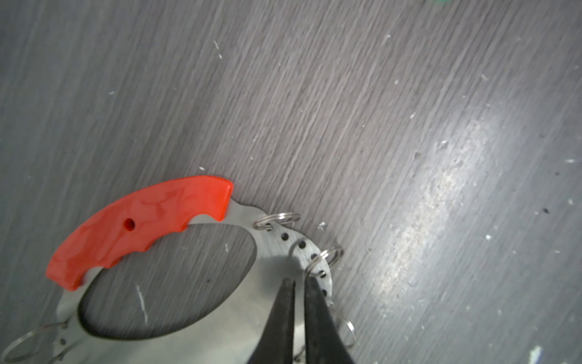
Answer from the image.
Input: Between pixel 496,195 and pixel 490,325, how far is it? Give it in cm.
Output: 6.3
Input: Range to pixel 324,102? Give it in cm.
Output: 10.4
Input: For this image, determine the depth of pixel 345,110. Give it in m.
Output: 0.103
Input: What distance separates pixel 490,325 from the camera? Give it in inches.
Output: 4.1
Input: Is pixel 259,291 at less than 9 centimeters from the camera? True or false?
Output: false
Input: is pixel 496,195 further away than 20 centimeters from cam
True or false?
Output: false
